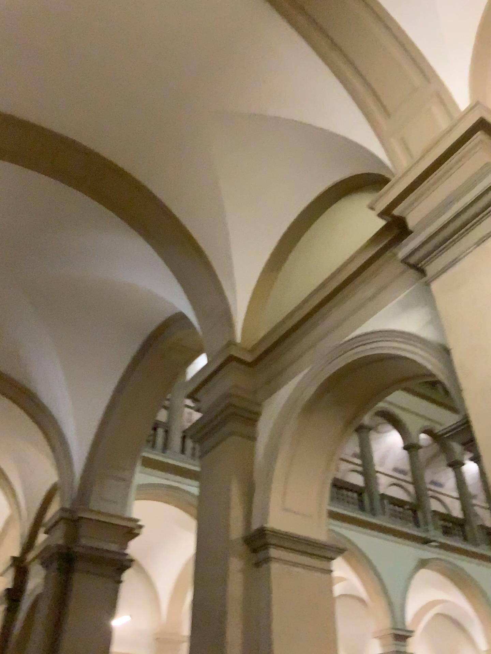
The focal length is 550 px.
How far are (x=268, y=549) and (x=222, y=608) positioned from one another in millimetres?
479

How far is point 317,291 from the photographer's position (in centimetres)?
420

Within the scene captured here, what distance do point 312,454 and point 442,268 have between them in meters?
1.85

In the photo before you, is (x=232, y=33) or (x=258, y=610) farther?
(x=232, y=33)

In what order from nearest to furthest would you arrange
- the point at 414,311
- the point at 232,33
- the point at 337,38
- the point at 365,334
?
1. the point at 414,311
2. the point at 365,334
3. the point at 337,38
4. the point at 232,33

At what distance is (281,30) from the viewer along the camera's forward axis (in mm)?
4301

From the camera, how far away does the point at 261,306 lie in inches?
194

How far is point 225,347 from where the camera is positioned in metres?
4.92

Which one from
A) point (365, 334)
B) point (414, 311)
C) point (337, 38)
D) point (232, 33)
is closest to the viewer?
point (414, 311)

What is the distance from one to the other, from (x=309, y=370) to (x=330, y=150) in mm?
1754

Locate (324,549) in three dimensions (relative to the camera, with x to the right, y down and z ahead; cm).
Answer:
(56, 161, 394)

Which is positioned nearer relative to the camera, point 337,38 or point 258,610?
point 258,610

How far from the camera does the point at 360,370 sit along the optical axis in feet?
12.9

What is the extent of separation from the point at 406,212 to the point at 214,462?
2.40 m

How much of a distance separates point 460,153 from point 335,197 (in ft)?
5.77

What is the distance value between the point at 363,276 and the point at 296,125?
1429 mm

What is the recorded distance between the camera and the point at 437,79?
362cm

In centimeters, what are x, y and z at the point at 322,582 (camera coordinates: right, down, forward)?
(53, 180, 385)

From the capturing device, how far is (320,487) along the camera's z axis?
4184mm

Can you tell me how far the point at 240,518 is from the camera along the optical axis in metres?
4.00

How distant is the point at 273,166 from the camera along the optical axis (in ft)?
16.3

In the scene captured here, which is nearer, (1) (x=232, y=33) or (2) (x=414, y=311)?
(2) (x=414, y=311)

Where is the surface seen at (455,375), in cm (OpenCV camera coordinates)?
(103, 25, 271)
